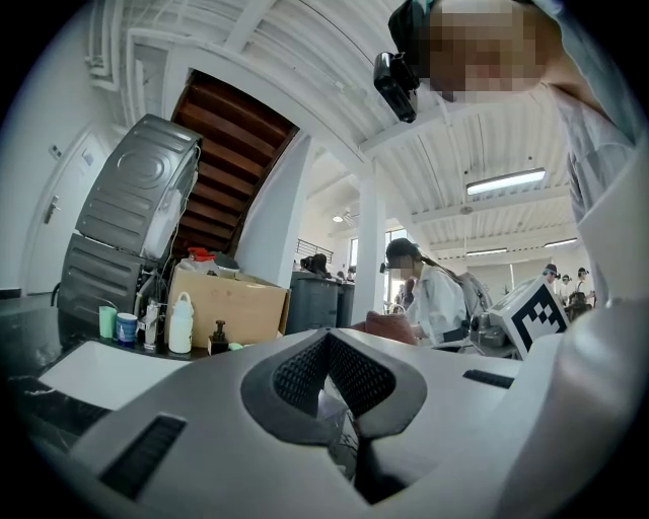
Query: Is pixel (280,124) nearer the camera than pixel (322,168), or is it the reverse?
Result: pixel (280,124)
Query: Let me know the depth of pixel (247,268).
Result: ~1.63 m
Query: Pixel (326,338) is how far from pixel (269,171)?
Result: ~2.13 m
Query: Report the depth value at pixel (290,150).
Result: ~1.81 m
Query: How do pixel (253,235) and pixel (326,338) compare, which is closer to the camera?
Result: pixel (326,338)
